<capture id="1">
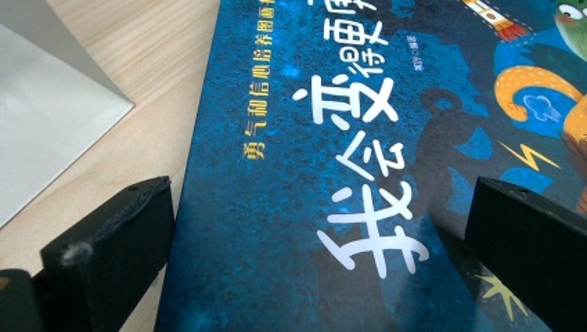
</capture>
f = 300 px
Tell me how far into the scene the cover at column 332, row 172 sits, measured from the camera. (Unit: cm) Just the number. 9
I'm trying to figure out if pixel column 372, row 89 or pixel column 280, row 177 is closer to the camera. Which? pixel column 280, row 177
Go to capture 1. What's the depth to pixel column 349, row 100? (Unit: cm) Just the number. 11
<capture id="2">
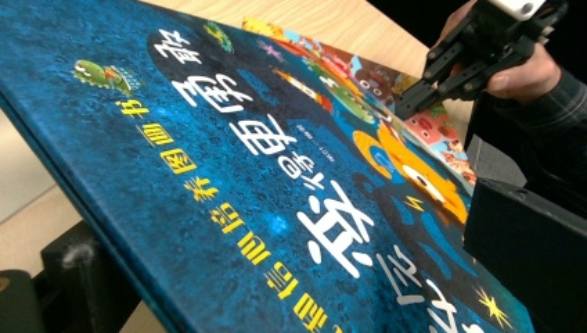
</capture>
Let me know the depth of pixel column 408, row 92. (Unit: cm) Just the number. 30
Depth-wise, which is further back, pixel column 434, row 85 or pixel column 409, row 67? pixel column 409, row 67
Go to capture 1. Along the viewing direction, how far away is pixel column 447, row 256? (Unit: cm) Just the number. 9
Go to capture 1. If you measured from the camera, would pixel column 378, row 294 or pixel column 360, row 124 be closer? pixel column 378, row 294
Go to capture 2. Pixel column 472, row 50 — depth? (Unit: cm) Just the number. 29
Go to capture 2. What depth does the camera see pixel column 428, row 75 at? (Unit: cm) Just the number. 30
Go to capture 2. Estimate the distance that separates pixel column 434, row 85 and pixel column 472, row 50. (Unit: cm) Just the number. 5
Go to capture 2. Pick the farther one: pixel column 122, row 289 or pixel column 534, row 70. pixel column 534, row 70
